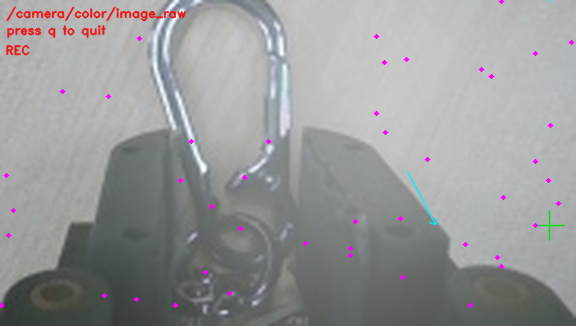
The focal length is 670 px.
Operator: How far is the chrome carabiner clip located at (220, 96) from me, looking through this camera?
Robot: 11 cm
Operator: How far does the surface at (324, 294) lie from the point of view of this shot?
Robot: 8 cm
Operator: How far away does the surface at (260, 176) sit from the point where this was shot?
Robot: 10 cm
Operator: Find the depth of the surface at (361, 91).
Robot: 11 cm
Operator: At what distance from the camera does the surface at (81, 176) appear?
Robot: 11 cm
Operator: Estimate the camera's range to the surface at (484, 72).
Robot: 12 cm
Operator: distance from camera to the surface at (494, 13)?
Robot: 11 cm
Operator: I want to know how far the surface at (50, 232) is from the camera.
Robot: 11 cm
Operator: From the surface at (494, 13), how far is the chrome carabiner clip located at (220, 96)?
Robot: 5 cm
